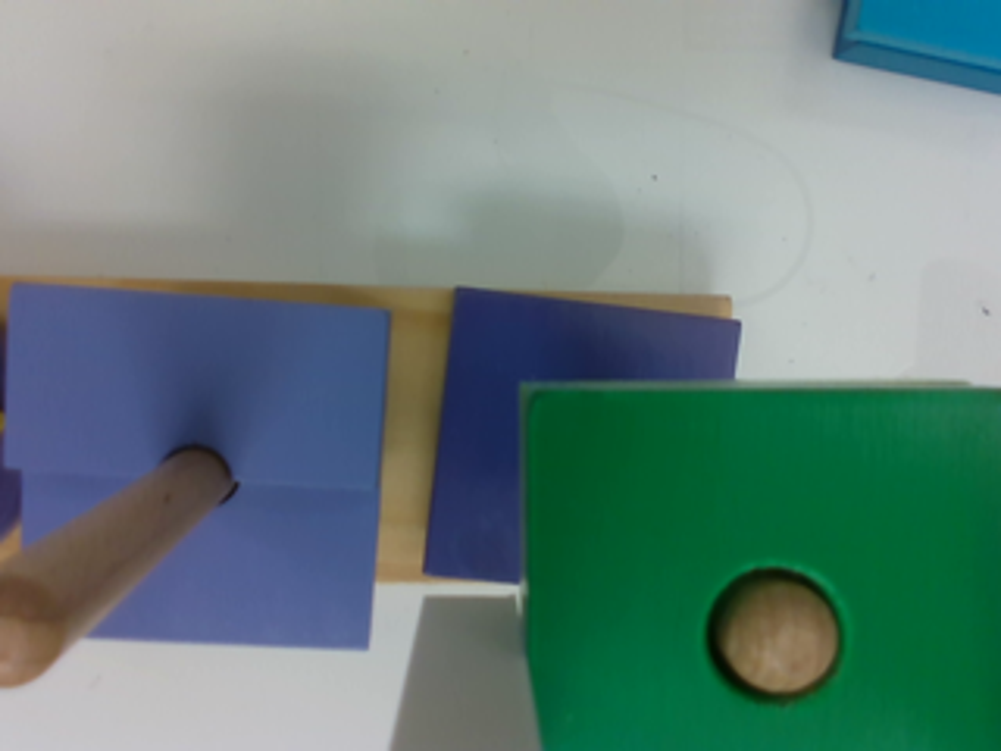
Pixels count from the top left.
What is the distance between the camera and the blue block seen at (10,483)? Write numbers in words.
Twenty-five centimetres
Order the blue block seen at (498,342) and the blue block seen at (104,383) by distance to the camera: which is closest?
The blue block seen at (104,383)
